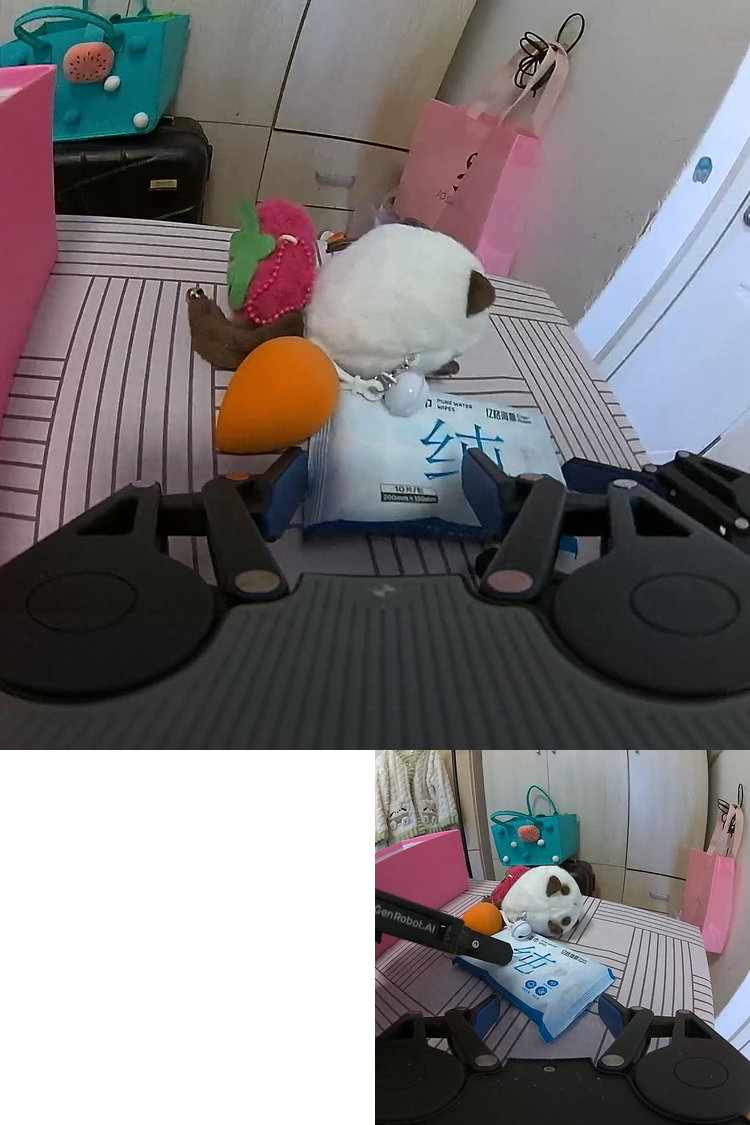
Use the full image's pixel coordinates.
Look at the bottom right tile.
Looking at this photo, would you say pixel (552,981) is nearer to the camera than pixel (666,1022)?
No

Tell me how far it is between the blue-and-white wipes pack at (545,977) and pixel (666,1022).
9.5 cm

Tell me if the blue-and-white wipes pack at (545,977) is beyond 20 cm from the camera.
No

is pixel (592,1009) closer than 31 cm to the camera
Yes

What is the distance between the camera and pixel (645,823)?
77.4 cm

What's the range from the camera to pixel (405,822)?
78.1 cm

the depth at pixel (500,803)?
89.4 cm

